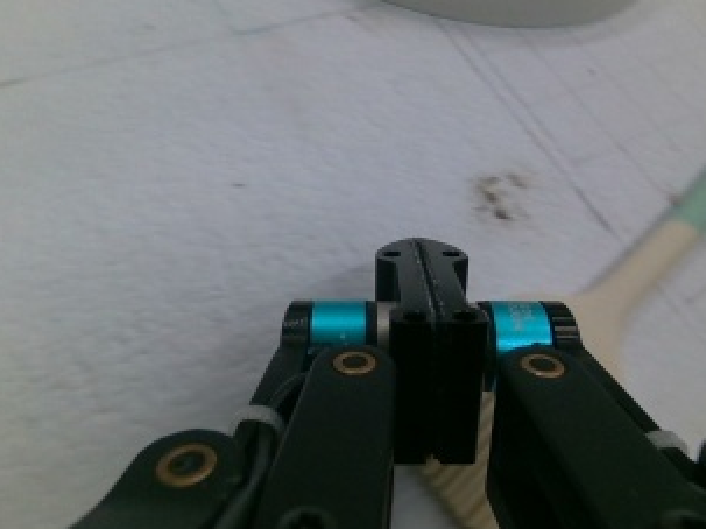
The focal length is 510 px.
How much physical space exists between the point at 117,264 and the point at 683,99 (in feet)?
0.60

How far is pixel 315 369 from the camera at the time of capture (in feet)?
0.22

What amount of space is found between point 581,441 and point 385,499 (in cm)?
2.3

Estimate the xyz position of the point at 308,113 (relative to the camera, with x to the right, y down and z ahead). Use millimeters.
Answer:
(-12, -41, 136)

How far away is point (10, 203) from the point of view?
0.11 m

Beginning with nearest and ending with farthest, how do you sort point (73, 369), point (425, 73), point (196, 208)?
1. point (73, 369)
2. point (196, 208)
3. point (425, 73)

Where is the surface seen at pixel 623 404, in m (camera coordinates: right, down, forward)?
(0.037, 0.019, 0.068)

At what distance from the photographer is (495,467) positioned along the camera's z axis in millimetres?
73

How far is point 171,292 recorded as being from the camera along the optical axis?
106 mm

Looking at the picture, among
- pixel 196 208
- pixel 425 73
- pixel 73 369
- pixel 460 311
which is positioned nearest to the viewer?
pixel 460 311

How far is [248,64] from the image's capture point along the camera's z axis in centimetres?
14.0

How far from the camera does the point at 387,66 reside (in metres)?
0.15

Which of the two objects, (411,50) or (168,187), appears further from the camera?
(411,50)

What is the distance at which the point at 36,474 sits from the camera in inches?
3.45

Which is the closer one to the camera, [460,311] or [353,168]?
[460,311]

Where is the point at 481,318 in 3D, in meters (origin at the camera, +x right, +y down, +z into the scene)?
(0.019, 0.008, 0.073)

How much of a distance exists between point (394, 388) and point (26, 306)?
3.05 inches

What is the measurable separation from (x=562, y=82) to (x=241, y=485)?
156mm

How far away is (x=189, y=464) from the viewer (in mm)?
56

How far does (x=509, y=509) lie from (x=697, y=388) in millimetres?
77

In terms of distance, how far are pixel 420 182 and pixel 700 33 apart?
14.6 centimetres

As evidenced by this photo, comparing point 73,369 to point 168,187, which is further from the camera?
point 168,187

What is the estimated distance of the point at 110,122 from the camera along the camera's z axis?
0.405ft
